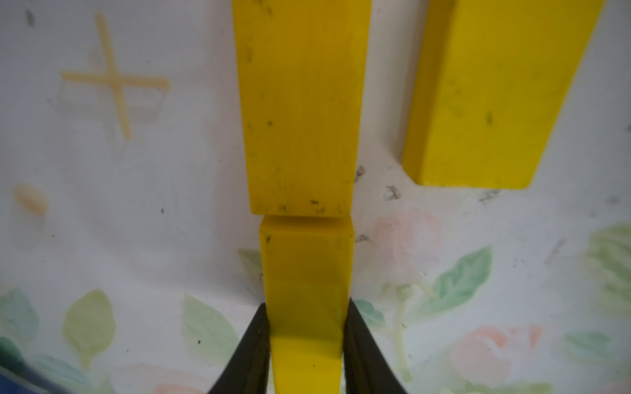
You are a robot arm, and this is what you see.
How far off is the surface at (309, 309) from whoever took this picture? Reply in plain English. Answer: I'd estimate 7.7 centimeters.
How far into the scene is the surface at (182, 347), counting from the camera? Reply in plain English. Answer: 11.6 centimeters, roughly.
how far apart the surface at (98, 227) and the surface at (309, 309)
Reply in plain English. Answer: Best guess: 9.0 centimeters.
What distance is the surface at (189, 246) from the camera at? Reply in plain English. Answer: The camera is 9.0 centimeters from the surface at (189, 246).
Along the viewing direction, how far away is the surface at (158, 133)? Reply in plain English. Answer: Approximately 7.3 centimeters.
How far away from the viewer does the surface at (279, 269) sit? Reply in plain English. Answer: Its depth is about 7.1 centimeters.
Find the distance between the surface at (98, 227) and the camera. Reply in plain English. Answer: The surface at (98, 227) sits about 9.0 centimeters away.
